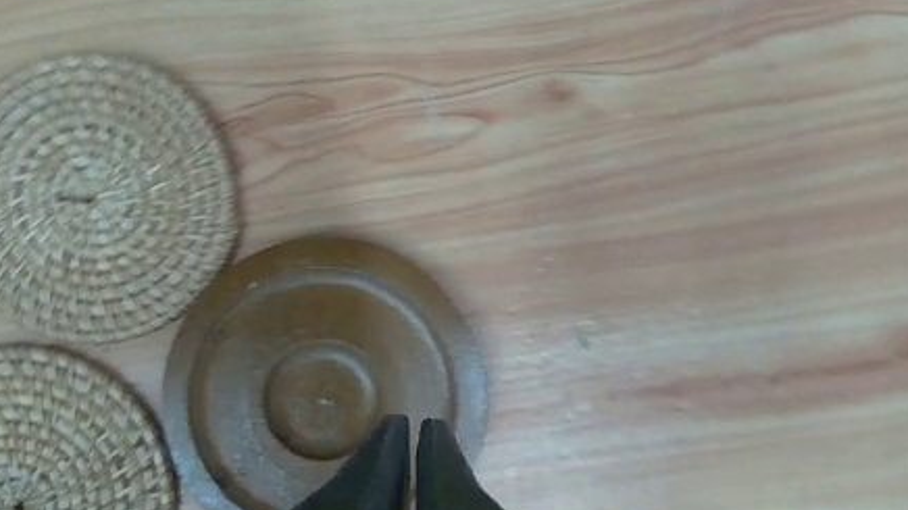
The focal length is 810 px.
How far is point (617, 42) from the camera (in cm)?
28.8
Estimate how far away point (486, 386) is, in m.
0.286
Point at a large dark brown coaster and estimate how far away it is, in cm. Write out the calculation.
Pixel: (321, 334)
Endpoints: (166, 424), (460, 318)
Size in pixels = √((460 − 166)² + (424 − 318)²) = 313 px
True size ≈ 10.8 cm
Depth = focal length × true size ÷ size in pixels = 810 × 10.8 ÷ 313 = 27.9 cm
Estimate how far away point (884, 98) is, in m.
0.293
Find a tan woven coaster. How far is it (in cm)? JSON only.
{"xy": [17, 459], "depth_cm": 27.8}
